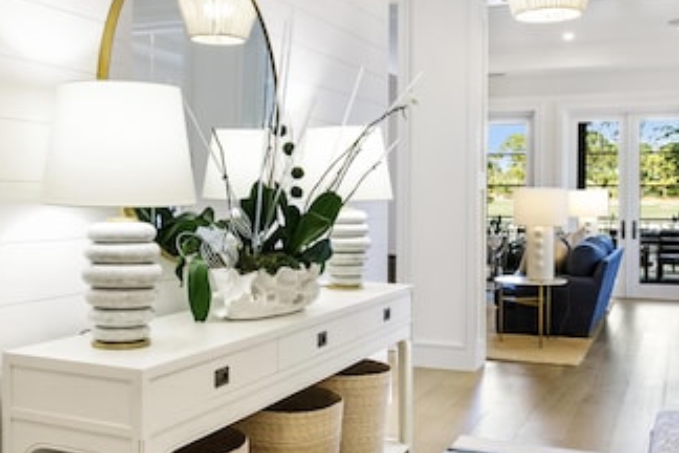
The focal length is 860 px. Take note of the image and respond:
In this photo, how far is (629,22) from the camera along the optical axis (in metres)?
7.54

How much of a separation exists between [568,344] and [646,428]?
7.47 feet

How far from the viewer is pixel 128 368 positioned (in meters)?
1.77

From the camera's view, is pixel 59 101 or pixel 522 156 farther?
pixel 522 156

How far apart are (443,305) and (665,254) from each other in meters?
5.36

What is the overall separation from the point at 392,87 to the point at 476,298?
368 cm

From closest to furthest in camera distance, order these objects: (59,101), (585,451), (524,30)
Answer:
(59,101) → (585,451) → (524,30)

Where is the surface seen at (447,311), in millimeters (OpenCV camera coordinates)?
(655, 517, 5272)

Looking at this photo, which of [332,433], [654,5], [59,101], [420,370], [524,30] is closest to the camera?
[59,101]

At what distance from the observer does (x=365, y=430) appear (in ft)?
9.95

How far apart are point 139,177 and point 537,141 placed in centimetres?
839

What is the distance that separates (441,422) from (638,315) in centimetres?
478

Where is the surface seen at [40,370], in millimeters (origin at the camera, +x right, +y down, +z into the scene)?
(-657, 315, 1867)

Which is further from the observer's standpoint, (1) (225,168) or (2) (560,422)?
(2) (560,422)

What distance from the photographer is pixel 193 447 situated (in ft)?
7.73

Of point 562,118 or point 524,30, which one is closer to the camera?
point 524,30

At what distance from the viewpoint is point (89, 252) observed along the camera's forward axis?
1937mm

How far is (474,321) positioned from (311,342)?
2818mm

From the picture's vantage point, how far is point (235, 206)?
2.77m

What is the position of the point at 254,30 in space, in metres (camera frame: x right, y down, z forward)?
(-0.31, -0.70, 3.06)

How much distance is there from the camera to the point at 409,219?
211 inches

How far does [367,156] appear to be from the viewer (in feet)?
10.9

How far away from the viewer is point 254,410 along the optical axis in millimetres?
2233
